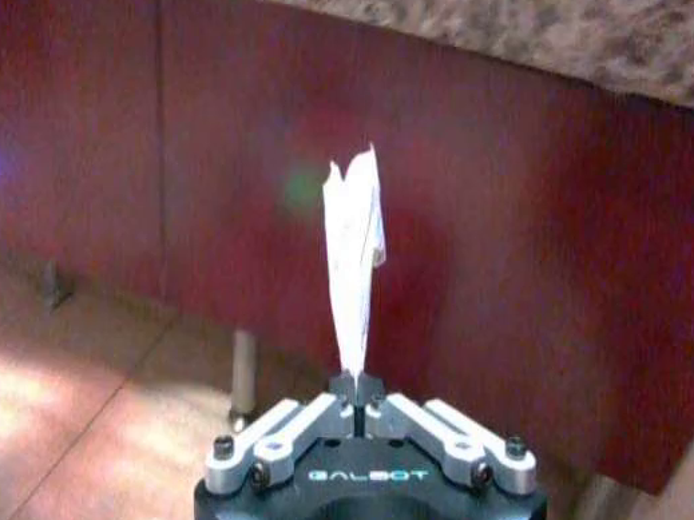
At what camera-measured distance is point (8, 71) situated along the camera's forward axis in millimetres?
634

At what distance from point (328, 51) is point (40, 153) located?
49.0 centimetres

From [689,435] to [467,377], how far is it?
10.81 inches

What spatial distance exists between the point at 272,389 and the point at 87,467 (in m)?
0.325

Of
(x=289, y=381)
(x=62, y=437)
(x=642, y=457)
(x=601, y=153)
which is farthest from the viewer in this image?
(x=289, y=381)

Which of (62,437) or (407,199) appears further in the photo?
(62,437)

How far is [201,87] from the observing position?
0.570 metres

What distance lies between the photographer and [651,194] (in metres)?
0.486

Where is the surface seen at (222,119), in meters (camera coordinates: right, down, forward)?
(-0.168, -0.142, 0.578)

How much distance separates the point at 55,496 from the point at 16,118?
44.4cm

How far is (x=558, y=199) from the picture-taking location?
512 millimetres

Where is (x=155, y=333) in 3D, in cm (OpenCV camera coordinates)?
(-41.1, 11.8, 92.0)

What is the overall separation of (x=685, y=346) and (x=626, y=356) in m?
0.060

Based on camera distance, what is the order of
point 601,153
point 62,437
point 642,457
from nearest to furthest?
point 601,153 < point 642,457 < point 62,437

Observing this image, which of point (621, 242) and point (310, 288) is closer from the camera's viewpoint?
point (621, 242)

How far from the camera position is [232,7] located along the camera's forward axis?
0.523m

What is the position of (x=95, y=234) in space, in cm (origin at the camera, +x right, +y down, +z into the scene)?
(-41.1, -3.1, 69.4)

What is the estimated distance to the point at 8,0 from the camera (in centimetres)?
59.6

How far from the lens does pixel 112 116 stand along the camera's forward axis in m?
0.617

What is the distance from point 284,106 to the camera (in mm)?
552

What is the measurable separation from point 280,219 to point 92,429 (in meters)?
0.452

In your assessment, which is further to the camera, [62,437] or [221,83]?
[62,437]

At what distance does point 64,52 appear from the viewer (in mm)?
602
